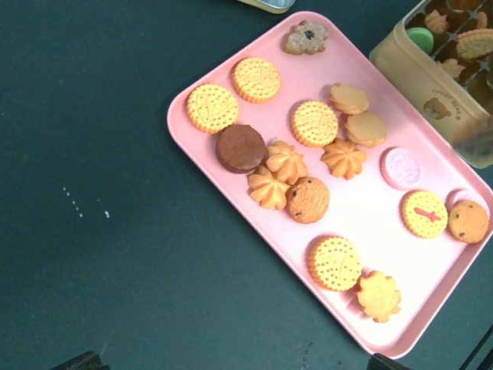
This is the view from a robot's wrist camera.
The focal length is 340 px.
Prompt: What's the distance from my viewpoint to the brown cookie @ 468,215? Answer in a sentence.
Response: It's roughly 331 mm from the lens.

Prompt: The pink tray @ 427,264, length end to end? Tell me briefly.
Response: 305 mm or so.

Prompt: How far does the pink tray @ 427,264 lie from the point of view of this shot? Answer in a sentence.
Response: The depth is 323 mm.

